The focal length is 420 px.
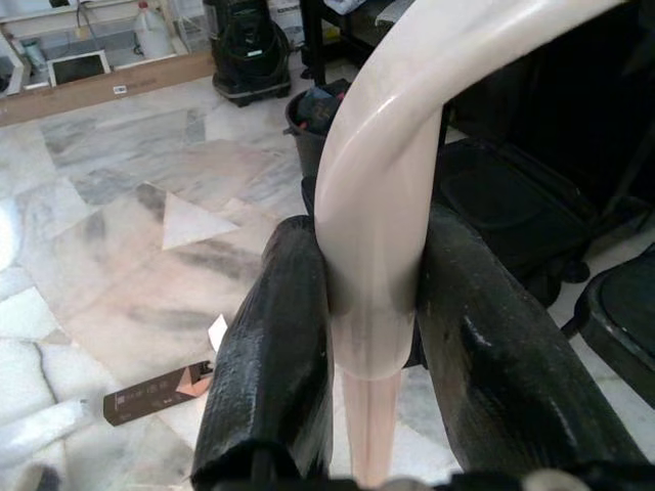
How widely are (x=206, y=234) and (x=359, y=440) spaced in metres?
1.036

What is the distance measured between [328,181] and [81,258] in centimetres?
120.4

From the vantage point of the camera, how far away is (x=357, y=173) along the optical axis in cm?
6.2

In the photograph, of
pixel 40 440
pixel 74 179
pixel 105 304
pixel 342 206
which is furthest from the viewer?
pixel 74 179

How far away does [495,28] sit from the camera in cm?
7.5

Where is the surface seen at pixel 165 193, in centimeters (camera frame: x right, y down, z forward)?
(-49.0, -13.4, 125.2)

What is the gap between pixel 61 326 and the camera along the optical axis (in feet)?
3.068

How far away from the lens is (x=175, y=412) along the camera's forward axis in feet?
2.574

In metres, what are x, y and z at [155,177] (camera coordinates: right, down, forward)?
(-0.548, -0.193, 1.315)

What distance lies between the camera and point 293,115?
3.366 ft

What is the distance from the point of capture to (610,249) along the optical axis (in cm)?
103.4

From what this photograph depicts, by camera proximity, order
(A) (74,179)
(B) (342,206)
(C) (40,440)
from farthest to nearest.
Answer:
(A) (74,179) > (C) (40,440) > (B) (342,206)

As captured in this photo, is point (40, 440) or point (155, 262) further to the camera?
point (155, 262)

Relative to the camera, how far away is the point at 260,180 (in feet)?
4.169

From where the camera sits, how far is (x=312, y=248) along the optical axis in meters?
0.079

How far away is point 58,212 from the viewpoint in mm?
1226

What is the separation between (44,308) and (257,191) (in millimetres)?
606

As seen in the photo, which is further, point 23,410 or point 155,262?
point 155,262

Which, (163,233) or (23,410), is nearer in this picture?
(23,410)

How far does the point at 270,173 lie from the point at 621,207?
90.5 centimetres

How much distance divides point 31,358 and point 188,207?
20.64 inches

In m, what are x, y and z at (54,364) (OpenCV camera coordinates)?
(-0.573, 0.265, 0.868)

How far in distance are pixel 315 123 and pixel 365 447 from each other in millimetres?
907
